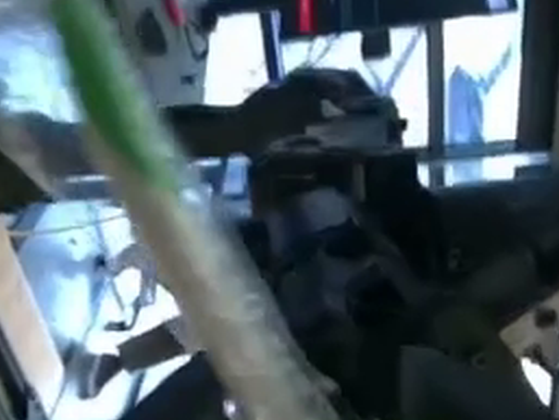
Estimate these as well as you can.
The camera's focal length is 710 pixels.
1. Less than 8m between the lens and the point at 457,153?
Yes.
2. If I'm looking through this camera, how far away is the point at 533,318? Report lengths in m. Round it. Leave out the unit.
0.18
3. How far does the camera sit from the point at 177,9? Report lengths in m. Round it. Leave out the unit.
1.15
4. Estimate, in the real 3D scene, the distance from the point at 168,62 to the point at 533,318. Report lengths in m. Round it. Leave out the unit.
0.97
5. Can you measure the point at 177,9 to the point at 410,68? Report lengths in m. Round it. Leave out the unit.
2.68
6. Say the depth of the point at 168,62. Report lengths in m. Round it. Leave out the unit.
1.09
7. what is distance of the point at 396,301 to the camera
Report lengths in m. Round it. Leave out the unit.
0.19
